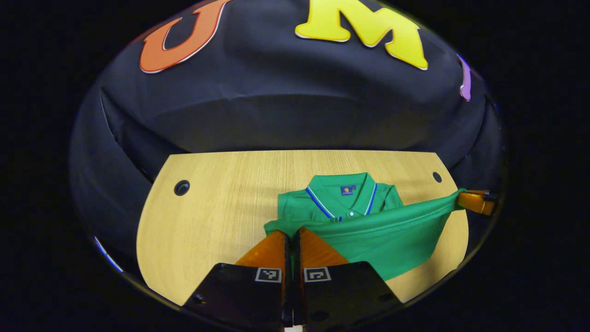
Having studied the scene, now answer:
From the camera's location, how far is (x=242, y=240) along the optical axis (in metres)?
0.24

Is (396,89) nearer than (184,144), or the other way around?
(396,89)

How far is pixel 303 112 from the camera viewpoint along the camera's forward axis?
31.2cm

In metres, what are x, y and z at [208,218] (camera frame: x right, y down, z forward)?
(-0.188, 0.122, 0.271)

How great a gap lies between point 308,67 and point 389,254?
1.434 feet

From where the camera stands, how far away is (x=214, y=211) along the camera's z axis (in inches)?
11.20

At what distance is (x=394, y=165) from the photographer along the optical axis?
1.262 feet

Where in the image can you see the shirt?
(369, 230)

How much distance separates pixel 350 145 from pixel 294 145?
0.16m

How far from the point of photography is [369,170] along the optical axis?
0.38 m

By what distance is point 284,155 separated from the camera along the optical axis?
415mm

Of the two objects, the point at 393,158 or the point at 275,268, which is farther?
the point at 393,158

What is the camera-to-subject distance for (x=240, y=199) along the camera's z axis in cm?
31.1

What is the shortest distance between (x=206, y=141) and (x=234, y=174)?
0.14 m

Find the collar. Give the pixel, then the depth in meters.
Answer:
(341, 198), 0.316 meters

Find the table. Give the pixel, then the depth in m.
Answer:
(207, 221), 0.265 m

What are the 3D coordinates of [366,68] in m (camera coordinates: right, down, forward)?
(0.154, -0.242, 0.210)

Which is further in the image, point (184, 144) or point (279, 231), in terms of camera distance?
point (184, 144)

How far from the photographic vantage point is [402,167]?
377 mm

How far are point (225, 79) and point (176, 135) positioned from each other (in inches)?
9.73
